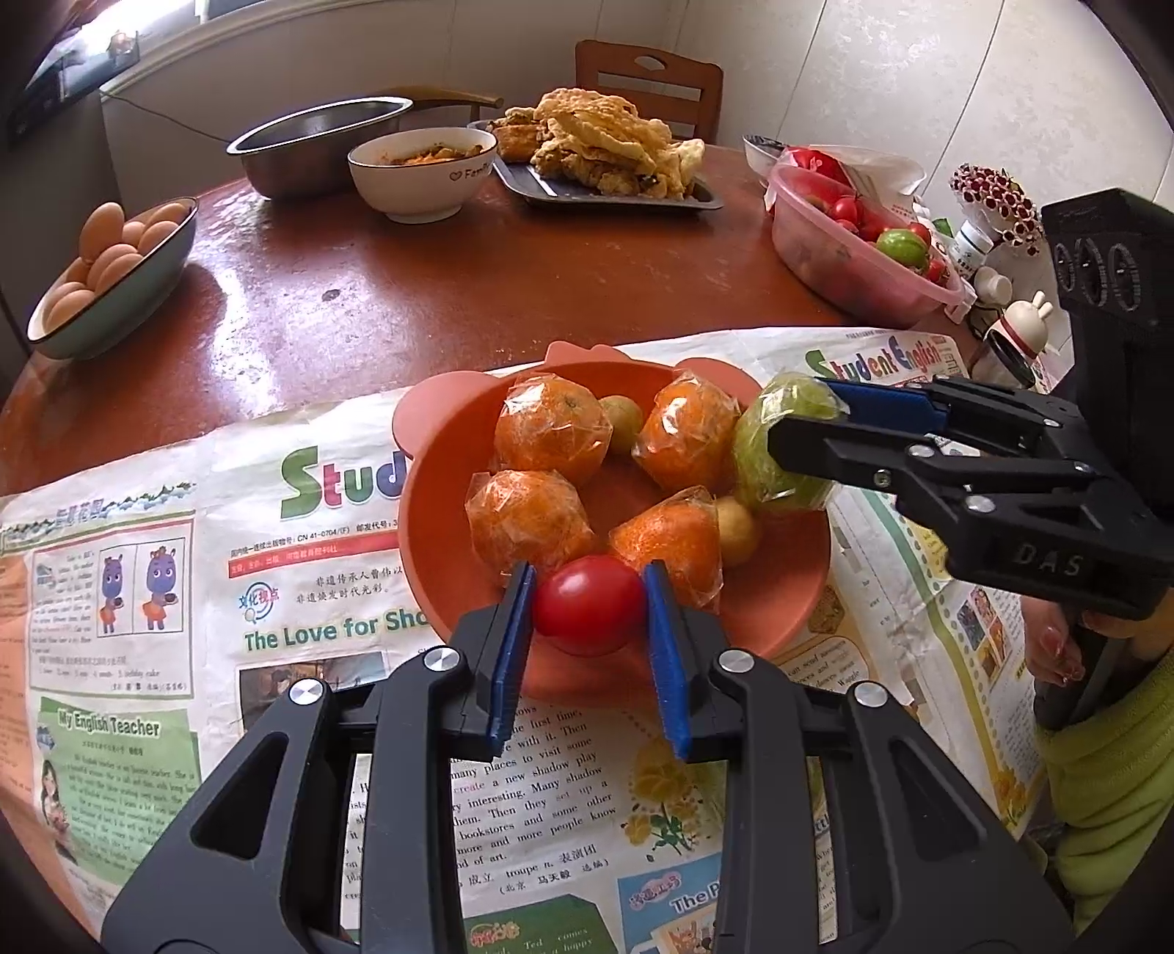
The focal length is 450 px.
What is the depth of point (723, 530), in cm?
14.8
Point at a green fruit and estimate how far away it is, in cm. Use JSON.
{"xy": [902, 246], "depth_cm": 26.4}
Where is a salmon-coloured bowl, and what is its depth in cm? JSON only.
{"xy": [442, 425], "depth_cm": 15.4}
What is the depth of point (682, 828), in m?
0.113
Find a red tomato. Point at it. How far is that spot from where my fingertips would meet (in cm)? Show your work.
Where the fingertips would meet: pixel (586, 587), depth ~ 13.1 cm
Red tomato: pixel (588, 607), depth ~ 10.5 cm
Forward = object depth - fingertip depth = 10.5 - 13.1 = -2.6 cm
Right of the fingertips ~ 0.1 cm
Down from the fingertips ~ -0.2 cm
Straight-line distance = sqrt(forward**2 + right**2 + down**2) = sqrt((-2.6)**2 + 0.1**2 + (-0.2)**2) = 2.6 cm
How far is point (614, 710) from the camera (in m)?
0.135
